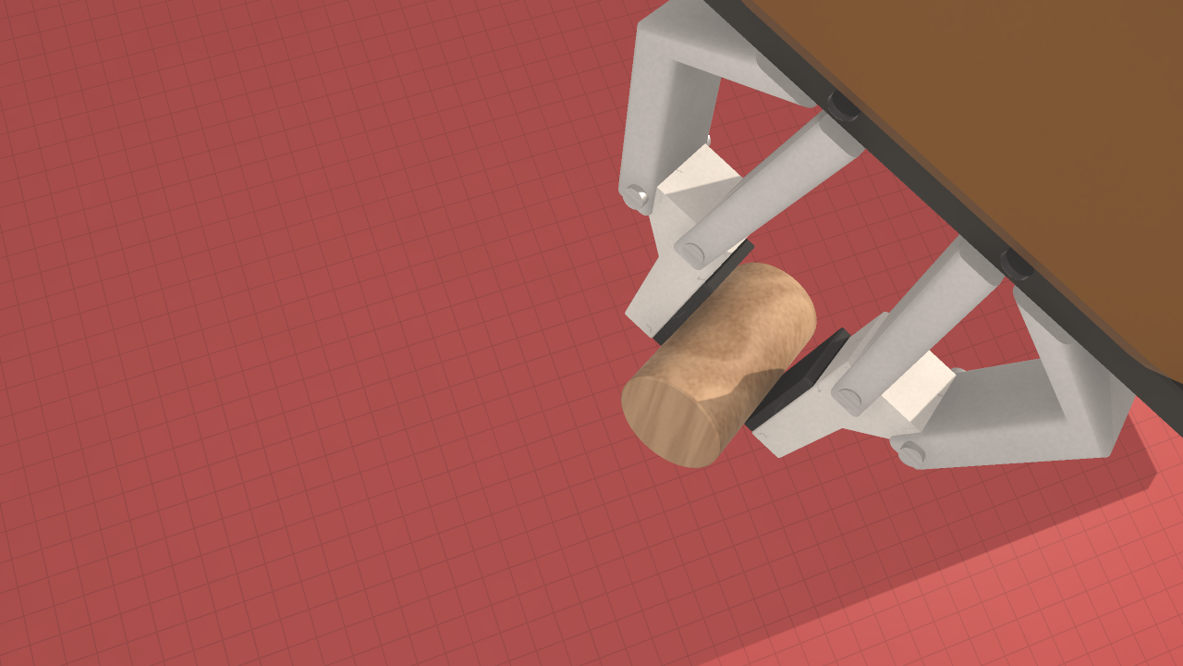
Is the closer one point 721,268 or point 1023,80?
point 1023,80

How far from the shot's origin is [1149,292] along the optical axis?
0.13 meters

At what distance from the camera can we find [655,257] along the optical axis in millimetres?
1198

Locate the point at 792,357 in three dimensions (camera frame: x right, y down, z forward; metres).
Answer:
(0.043, 0.005, 0.214)

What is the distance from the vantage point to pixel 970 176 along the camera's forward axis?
0.448 ft

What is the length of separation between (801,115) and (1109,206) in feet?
3.90

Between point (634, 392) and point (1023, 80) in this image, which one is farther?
point (634, 392)

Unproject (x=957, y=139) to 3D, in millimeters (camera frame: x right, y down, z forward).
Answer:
(49, -26, 135)

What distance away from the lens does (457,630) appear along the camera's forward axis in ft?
3.48

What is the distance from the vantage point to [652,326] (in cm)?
20.6

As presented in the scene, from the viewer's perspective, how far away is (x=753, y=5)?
0.14 m

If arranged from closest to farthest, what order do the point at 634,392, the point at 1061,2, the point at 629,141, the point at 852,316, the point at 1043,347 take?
the point at 1061,2
the point at 1043,347
the point at 629,141
the point at 634,392
the point at 852,316

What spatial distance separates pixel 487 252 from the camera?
1181 millimetres

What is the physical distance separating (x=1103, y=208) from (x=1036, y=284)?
0.84 inches

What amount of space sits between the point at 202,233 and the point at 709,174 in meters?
1.08

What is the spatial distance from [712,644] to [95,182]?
0.88 metres

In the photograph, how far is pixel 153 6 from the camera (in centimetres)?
123.1
